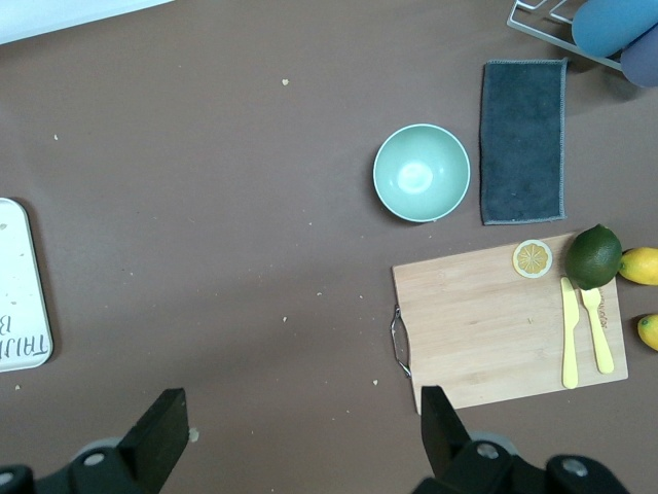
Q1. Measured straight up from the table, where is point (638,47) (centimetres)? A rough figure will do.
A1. Roughly 8cm.

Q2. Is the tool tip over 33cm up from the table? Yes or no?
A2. Yes.

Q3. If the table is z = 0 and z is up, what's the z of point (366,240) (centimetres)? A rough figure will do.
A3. Roughly 0cm.

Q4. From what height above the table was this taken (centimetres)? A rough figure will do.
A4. Roughly 60cm.

